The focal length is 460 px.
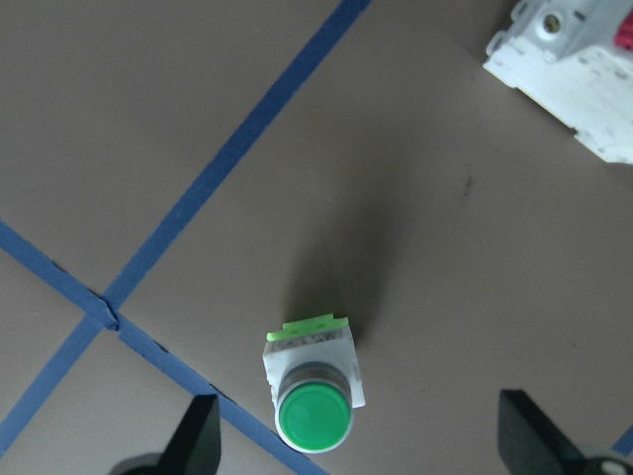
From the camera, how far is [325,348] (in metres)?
0.181

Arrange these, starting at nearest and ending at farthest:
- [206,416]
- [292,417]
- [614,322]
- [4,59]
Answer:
[206,416]
[292,417]
[4,59]
[614,322]

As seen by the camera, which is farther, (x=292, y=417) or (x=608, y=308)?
(x=608, y=308)

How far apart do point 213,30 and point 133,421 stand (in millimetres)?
186

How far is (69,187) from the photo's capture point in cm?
20.7

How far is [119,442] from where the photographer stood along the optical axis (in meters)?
0.222

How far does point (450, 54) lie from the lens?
20.2 centimetres

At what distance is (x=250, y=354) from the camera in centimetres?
21.8

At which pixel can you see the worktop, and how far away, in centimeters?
[197,109], 20.3 centimeters

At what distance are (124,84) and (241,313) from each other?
0.115 metres

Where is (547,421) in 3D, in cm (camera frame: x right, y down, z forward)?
(6.2, 5.1, 12.4)

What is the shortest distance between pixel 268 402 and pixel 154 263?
86 millimetres

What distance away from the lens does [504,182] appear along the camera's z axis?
210 millimetres

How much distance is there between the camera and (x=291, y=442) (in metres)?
0.160

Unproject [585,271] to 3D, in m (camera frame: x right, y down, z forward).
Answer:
(0.124, 0.017, 0.216)

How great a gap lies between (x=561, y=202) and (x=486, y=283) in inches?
2.00

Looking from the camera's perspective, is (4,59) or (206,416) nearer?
(206,416)

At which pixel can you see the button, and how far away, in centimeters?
[311, 387], 15.8 centimeters

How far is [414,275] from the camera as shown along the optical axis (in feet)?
0.704
